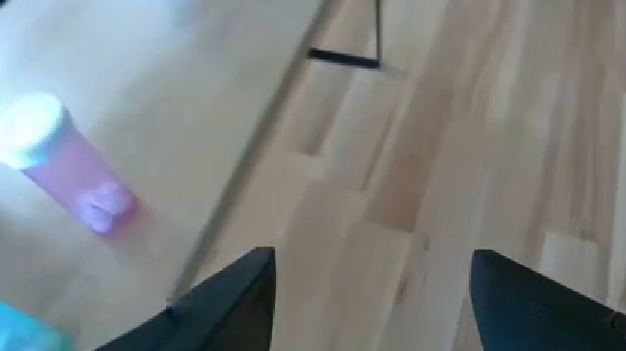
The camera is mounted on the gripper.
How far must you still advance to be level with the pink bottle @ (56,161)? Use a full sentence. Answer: Only counting the approach direction, the pink bottle @ (56,161) is forward of the fingertip plane by 6.5 cm.
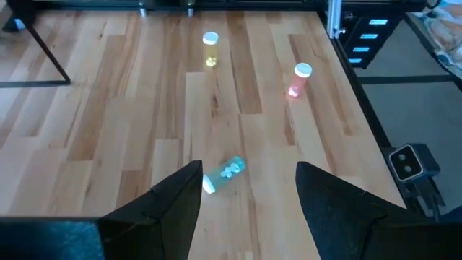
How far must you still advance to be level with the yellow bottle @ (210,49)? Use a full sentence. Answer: Only counting the approach direction, the yellow bottle @ (210,49) is forward of the fingertip plane by 37.1 cm.
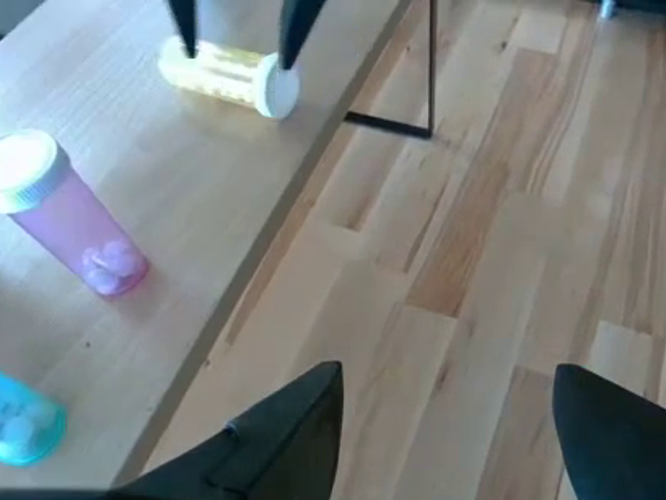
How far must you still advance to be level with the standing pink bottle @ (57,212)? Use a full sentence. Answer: Only counting the approach direction, the standing pink bottle @ (57,212) is forward of the fingertip plane by 6.5 cm.
